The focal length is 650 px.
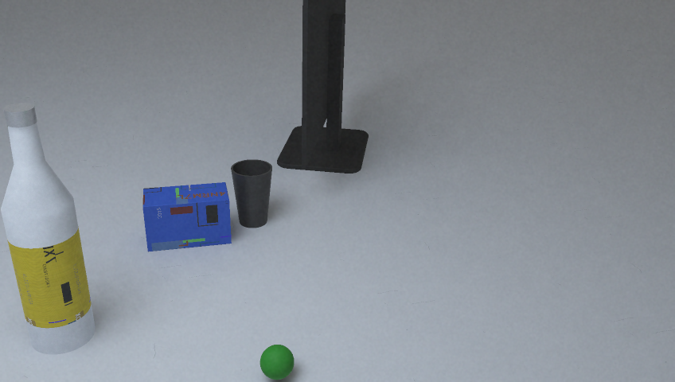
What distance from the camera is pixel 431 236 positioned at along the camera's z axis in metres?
1.071

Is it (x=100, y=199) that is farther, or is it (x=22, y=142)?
(x=100, y=199)

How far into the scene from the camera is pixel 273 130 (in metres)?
1.477

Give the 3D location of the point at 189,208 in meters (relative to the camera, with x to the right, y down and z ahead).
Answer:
(-0.223, 0.027, 0.987)

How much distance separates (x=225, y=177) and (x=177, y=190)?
23.3cm

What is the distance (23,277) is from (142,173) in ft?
1.731

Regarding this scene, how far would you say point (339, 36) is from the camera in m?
1.245

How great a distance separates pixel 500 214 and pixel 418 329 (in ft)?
1.223

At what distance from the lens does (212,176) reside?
1.251 metres

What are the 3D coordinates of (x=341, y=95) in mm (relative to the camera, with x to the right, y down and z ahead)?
(7, -193, 1323)

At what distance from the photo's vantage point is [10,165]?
126.7 cm

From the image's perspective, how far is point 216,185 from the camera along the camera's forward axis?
103.7cm

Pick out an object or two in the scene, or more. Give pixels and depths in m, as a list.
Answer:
- cup (252,191): 1.040 m
- ball (277,362): 0.741 m
- bottle (44,243): 0.724 m
- monitor (323,97): 1.259 m

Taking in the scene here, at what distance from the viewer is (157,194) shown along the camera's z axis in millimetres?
1003

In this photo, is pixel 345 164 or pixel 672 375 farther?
pixel 345 164

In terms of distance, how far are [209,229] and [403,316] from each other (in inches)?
13.17

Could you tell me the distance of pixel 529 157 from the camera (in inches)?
54.29

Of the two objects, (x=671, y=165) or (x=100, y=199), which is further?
(x=671, y=165)
